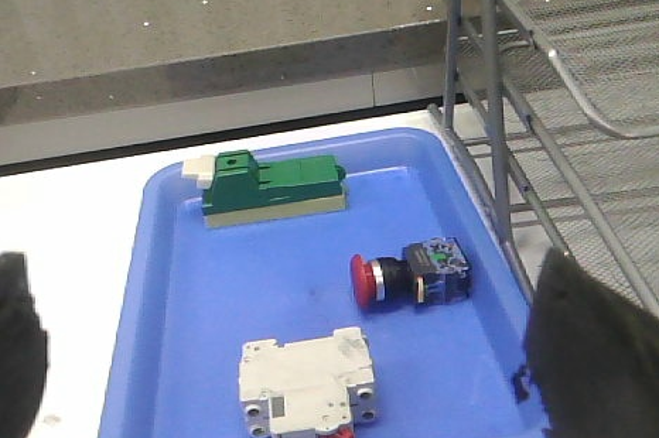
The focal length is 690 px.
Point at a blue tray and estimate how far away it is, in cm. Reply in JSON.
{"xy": [215, 290], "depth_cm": 51.7}
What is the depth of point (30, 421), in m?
0.095
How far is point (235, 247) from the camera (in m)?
0.554
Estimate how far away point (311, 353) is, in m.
0.405
